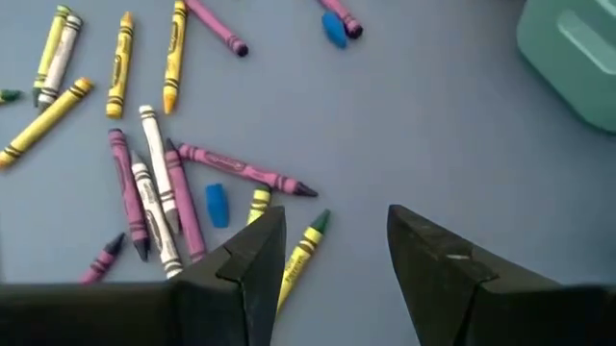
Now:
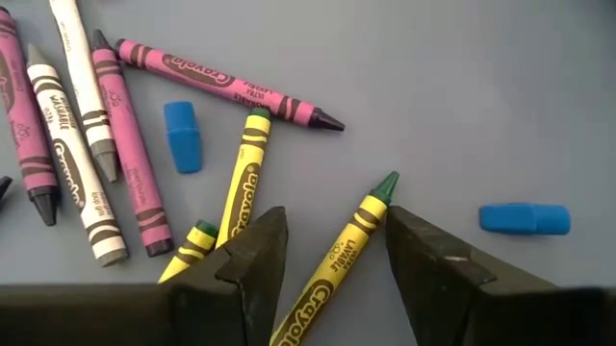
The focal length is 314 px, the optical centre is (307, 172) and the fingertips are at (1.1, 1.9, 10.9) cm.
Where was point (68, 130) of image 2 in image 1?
[153, 203]
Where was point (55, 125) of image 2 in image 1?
[146, 201]
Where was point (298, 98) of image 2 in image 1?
[287, 176]
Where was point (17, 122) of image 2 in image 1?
[127, 200]
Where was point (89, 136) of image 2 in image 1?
[164, 207]
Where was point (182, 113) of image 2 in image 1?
[216, 191]
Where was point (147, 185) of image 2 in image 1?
[196, 236]
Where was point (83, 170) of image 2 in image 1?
[161, 228]
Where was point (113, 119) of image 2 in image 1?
[177, 196]
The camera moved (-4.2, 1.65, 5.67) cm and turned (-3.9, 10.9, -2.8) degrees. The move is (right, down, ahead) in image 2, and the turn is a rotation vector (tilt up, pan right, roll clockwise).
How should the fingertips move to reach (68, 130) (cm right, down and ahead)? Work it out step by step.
Same point in image 1: (153, 203)
Lens distortion: small
Corrected for the turn = (153, 203) rotated by (3.9, -10.9, 2.8) degrees = (70, 174)
Parallax in y = 174 − 130 = 44 px
Pixels from centre = 174 − 172 = 2 px
Depth = (focal length × move down − pixels from centre × move ahead) / parallax = (314 × 1.65 − 2 × 5.67) / 44 = (518.1 − 11.34) / 44 = 506.76 / 44 = 11.5 cm
Right of the camera = (x − centre x) × depth / focal length = (68 − 307) × 11.5 / 314 = -8.8 cm
Down from the camera = (y − centre y) × depth / focal length = (130 − 172) × 11.5 / 314 = -1.5 cm
From the fingertips = (right, down, depth) − fingertips = (-8.8, -1.5, 11.5) − (1.1, 1.9, 10.9) = (-9.9, -3.4, 0.6) cm
Between the fingers? no
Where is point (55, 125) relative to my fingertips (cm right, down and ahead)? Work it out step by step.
Same point in image 1: (146, 201)
Lens distortion: small
Corrected for the turn = (146, 201) rotated by (3.9, -10.9, 2.8) degrees = (61, 171)
Parallax in y = 171 − 125 = 46 px
Pixels from centre = 171 − 172 = -1 px
Depth = (focal length × move down − pixels from centre × move ahead) / parallax = (314 × 1.65 − (-1) × 5.67) / 46 = (518.1 − (-5.67)) / 46 = 523.77 / 46 = 11.4 cm
Right of the camera ≈ -9.3 cm
Down from the camera ≈ -1.7 cm
From the fingertips = (right, down, depth) − fingertips = (-9.3, -1.7, 11.4) − (1.1, 1.9, 10.9) = (-10.4, -3.6, 0.5) cm
Between the fingers? no
